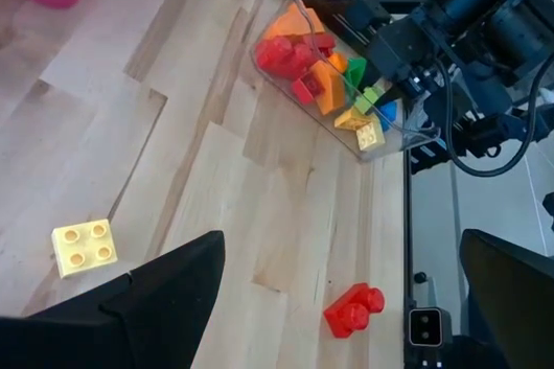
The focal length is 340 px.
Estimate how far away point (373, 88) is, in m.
0.457
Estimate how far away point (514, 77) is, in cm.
34.1
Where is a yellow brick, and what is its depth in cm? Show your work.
Pixel: (85, 250)
Opposite edges: (79, 224), (89, 269)
Span in pixels = √((89 − 79)² + (269 − 224)²) = 46 px
Physical span ≈ 3.1 cm
Depth = focal length × physical span ÷ span in pixels = 340 × 3.1 ÷ 46 = 22.9 cm
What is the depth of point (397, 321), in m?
0.432
